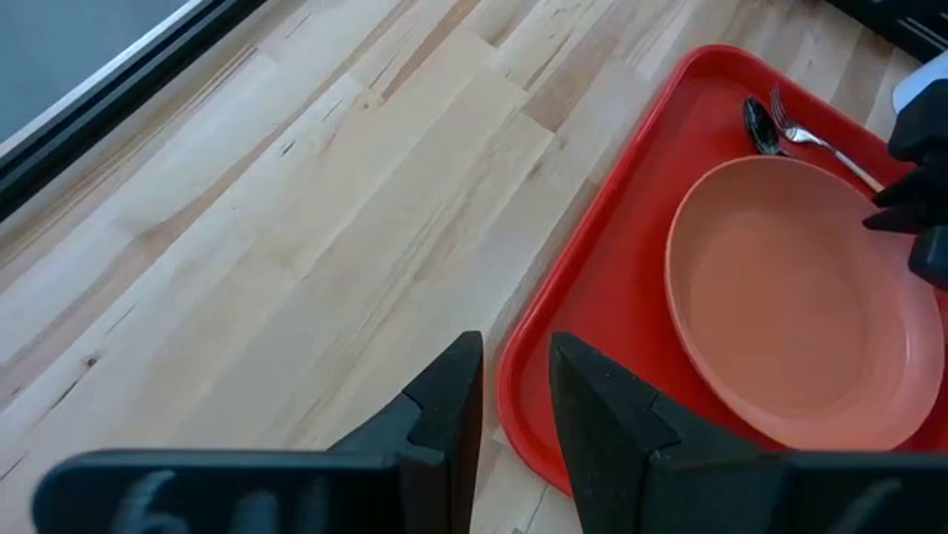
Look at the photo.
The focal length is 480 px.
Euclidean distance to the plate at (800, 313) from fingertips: 41.3 cm
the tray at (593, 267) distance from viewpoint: 39.8 cm
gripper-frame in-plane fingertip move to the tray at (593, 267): 8.5 cm to the right / 7.8 cm down
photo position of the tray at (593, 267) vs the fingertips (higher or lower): higher
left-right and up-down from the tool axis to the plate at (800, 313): 27.3 cm to the right / 12.2 cm down
